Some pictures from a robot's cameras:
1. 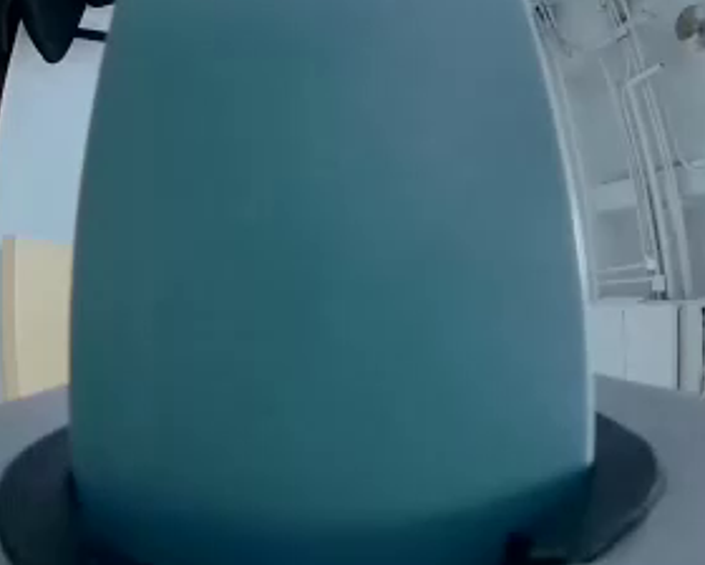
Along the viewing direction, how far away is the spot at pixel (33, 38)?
That's 0.88 m.

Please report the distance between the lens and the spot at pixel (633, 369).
Somewhere near 1.79 m.

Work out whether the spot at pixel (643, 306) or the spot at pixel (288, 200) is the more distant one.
Farther: the spot at pixel (643, 306)

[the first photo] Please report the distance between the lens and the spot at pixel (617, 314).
Looks like 1.83 m.

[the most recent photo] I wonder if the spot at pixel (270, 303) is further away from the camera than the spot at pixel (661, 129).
No.

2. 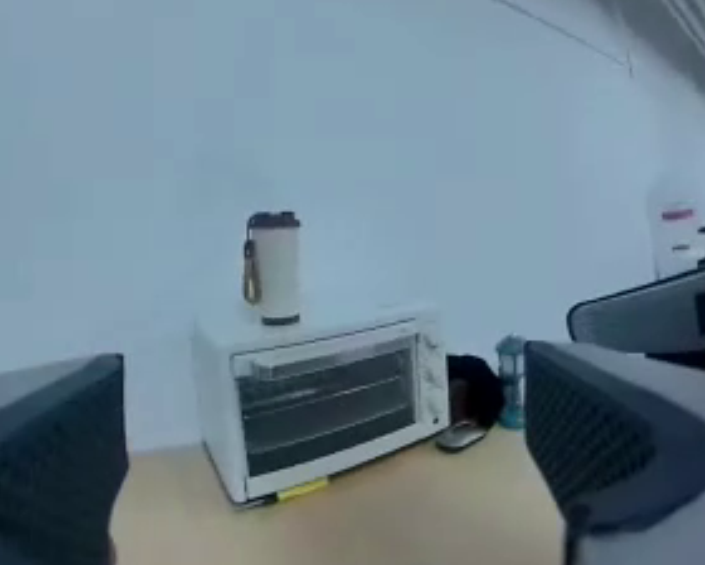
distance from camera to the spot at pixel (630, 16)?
2.24 m.

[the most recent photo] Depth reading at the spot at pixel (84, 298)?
It's about 0.67 m away.

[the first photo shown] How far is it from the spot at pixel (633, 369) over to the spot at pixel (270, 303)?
Roughly 2.30 m.

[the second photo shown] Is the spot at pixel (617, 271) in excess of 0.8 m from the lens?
Yes.

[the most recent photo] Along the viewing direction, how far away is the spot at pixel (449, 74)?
1.16 m, roughly.

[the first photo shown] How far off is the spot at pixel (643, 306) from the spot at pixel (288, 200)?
roughly 2.21 m

